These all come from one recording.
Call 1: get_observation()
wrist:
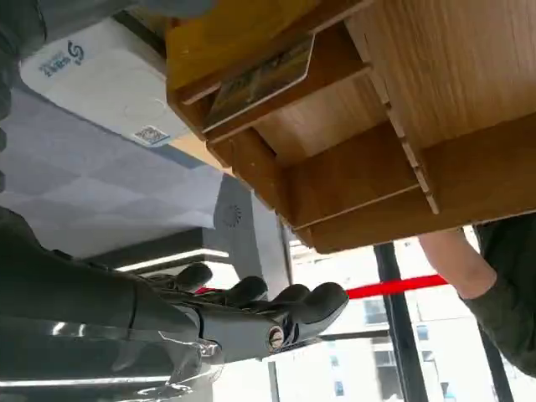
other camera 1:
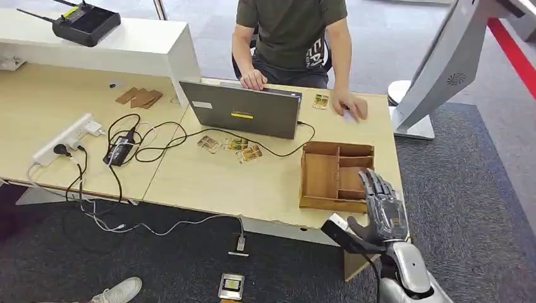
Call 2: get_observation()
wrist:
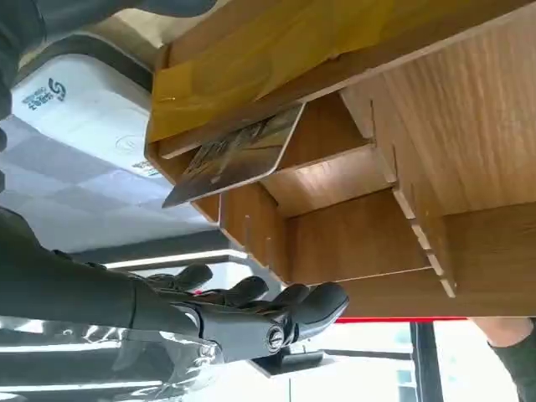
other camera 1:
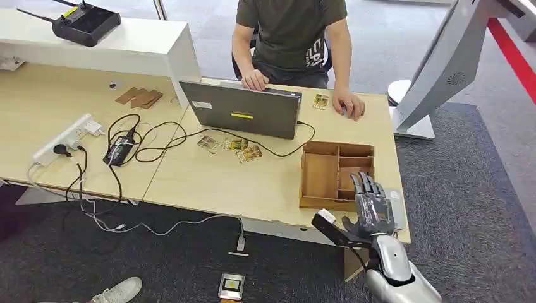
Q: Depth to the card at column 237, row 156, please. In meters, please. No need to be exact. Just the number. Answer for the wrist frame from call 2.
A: 0.13
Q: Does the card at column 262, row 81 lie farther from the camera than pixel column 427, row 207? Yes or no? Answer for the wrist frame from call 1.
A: no
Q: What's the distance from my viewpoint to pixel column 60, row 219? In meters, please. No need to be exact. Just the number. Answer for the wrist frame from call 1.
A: 2.75
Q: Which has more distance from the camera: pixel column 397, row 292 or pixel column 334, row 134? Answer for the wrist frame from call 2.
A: pixel column 397, row 292
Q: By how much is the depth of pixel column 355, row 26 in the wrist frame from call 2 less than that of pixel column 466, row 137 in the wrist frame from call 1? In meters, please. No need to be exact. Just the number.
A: 0.13
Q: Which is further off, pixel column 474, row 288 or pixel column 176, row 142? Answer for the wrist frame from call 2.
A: pixel column 474, row 288
